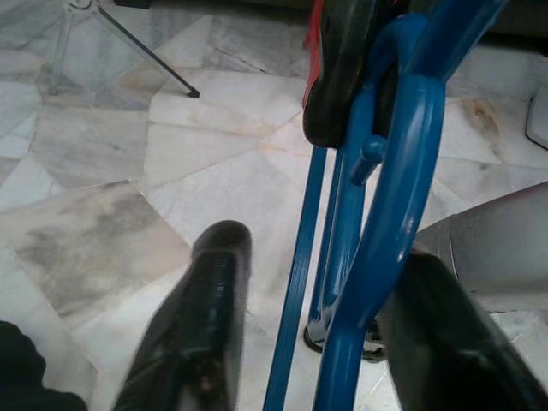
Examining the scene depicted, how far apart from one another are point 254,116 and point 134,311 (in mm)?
616

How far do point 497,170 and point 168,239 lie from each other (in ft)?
3.074

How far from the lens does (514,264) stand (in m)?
0.229

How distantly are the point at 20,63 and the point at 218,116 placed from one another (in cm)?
65.3

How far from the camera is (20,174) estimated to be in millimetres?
912

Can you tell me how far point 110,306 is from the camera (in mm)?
773

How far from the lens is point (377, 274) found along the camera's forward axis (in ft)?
0.214

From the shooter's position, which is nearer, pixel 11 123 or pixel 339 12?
pixel 339 12

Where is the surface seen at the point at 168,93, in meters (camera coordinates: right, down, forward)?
(-0.332, -0.338, 1.052)

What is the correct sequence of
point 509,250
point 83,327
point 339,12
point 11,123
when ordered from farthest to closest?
1. point 11,123
2. point 83,327
3. point 509,250
4. point 339,12

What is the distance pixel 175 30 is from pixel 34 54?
448 millimetres

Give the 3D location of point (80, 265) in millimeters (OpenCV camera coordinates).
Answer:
(-462, 144, 811)

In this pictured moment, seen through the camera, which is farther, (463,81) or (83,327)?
(463,81)

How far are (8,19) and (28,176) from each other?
647 mm

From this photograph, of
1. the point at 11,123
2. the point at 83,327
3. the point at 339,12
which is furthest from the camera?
the point at 11,123

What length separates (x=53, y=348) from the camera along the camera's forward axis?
2.397ft

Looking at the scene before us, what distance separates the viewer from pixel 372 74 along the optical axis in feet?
0.326

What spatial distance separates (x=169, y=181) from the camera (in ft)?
3.021

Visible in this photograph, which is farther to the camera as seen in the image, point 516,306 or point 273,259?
point 273,259

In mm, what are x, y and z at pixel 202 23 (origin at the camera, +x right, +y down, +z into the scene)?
(-259, -629, 1196)

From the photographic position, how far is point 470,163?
1.006m

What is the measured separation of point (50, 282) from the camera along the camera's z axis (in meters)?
0.791

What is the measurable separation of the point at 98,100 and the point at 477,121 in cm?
116.3
